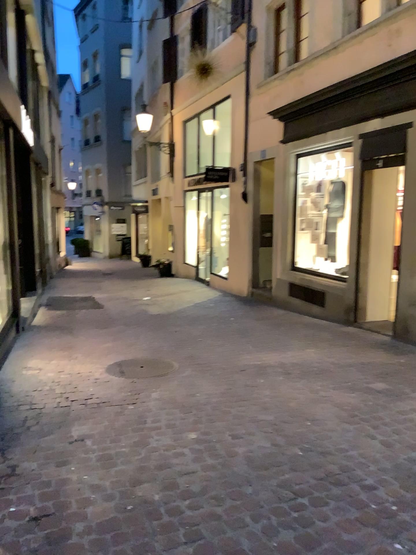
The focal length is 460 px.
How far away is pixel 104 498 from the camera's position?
7.46ft

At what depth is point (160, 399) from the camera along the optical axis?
3646mm

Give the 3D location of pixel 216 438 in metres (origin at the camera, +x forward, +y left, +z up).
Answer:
(2.94, -0.06, -1.06)

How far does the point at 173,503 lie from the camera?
7.38 ft

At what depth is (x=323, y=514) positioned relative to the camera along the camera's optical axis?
2164 mm

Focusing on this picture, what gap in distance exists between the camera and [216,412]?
338cm

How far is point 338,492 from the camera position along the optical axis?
2.34 meters

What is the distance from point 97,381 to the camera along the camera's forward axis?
4031 millimetres

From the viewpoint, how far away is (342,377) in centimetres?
415

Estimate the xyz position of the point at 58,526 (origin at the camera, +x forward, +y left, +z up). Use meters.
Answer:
(2.06, 0.66, -1.14)

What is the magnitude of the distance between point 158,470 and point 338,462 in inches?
40.4

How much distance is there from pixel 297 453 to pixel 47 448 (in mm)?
1490

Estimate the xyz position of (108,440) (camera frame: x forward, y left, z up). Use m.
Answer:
(2.89, 0.62, -1.06)

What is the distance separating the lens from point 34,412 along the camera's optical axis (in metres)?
3.31

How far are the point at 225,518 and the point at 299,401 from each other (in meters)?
1.60
